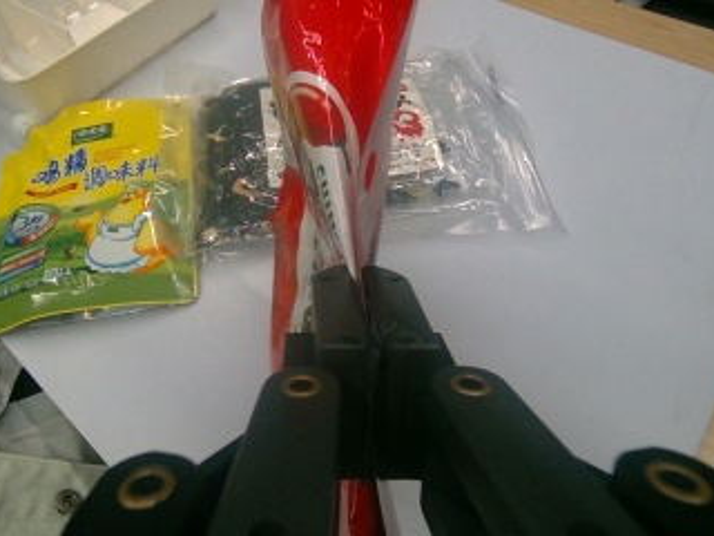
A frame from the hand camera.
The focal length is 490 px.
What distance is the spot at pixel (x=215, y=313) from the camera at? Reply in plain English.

The distance between the lens and the spot at pixel (x=215, y=313) is 30.3cm.

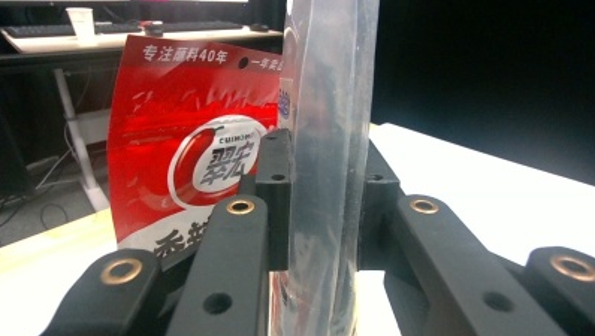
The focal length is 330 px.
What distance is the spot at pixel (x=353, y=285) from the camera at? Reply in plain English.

The distance between the lens and the spot at pixel (x=353, y=285) is 8.8cm.

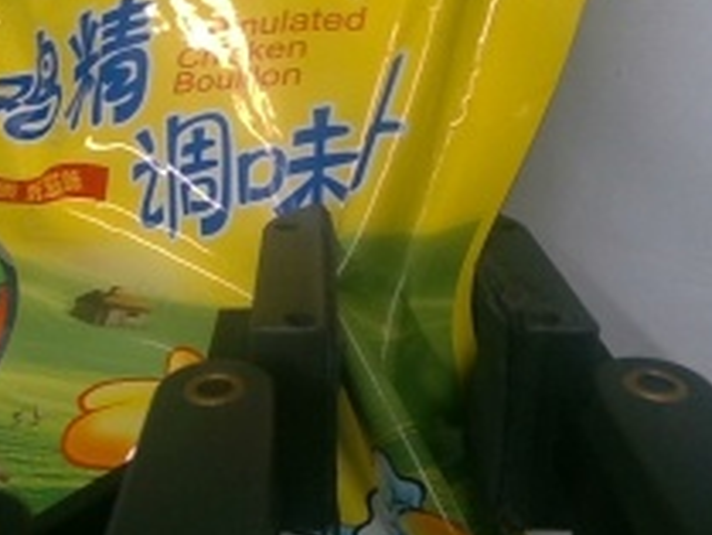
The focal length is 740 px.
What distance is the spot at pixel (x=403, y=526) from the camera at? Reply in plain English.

The distance between the lens and the spot at pixel (x=403, y=526) is 7.7cm.

